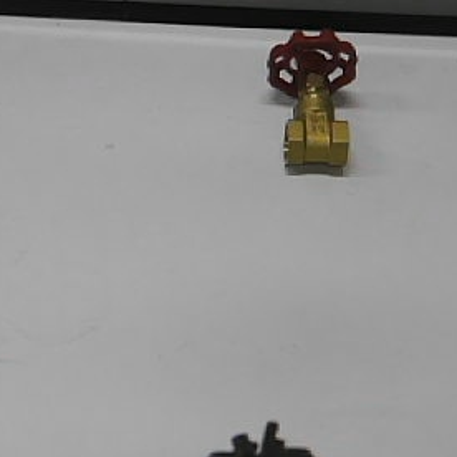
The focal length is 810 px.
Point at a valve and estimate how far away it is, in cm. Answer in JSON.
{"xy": [310, 65], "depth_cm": 46.1}
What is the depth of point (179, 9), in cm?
53.4
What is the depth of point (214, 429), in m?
0.356
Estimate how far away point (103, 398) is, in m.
0.362
